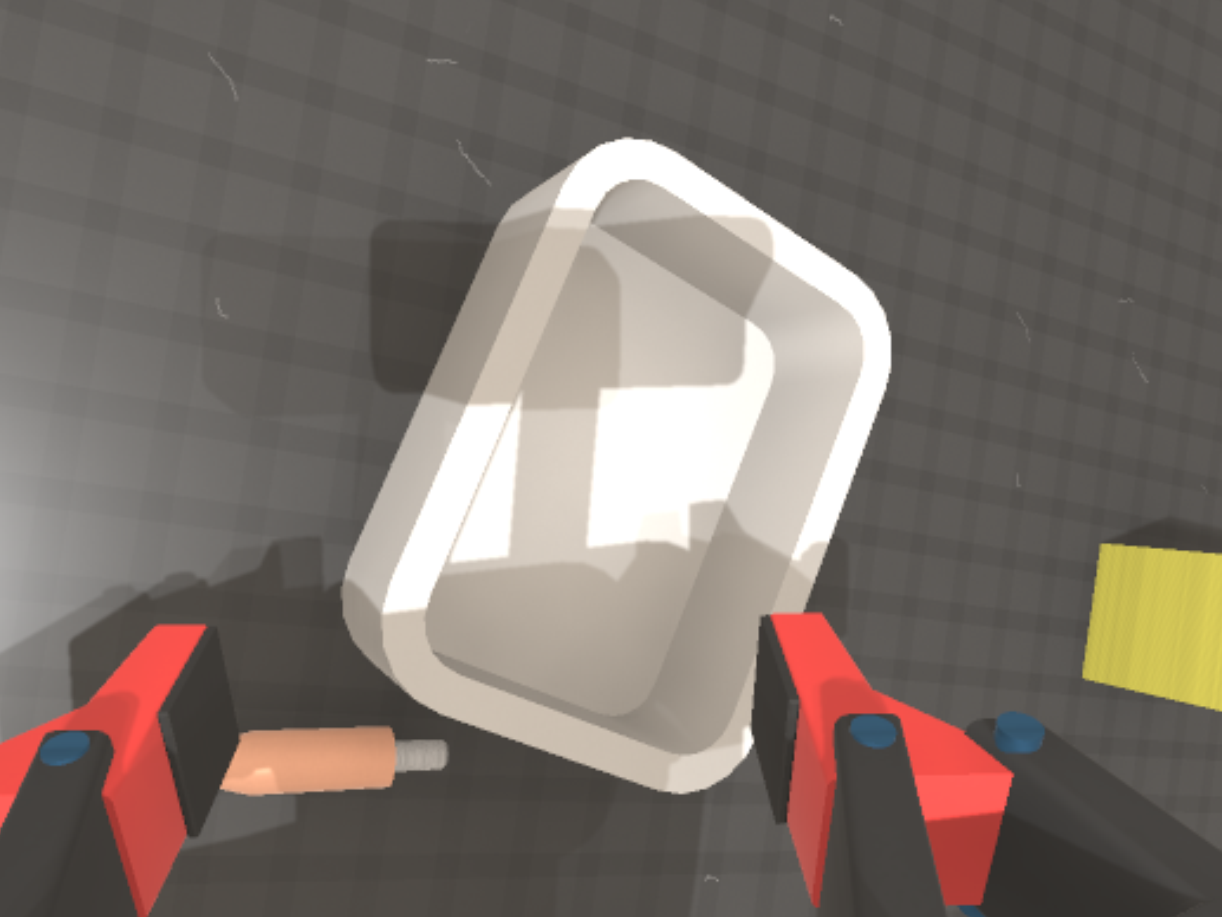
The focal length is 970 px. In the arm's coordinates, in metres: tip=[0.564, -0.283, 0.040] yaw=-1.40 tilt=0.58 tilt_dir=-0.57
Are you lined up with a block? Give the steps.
Block: at (1218, 632)
Going straight down, the gripper lands at: (386, 612)
Error right in the image ≈ 0.194 m
Error up in the image ≈ -0.017 m
Image right, in the arm's axes = (cos(yaw), sin(yaw)) = (cos(-1.40), sin(-1.40)) = (0.170, -0.985)
Image up, in the arm's axes = (-sin(yaw), cos(yaw)) = (0.985, 0.170)
Move = error right × image right + error up × image up = 0.194 × (0.170, -0.985) + (-0.017) × (0.985, 0.170) = (0.016, -0.194) m
Goal = tip + move = (0.564, -0.283) + (0.016, -0.194) = (0.580, -0.477) m
Distance to move = √(0.016² + (-0.194)²) = 0.195 m
Lined up (within 0.02 m)? 0.195 ≥ 0.02, so no
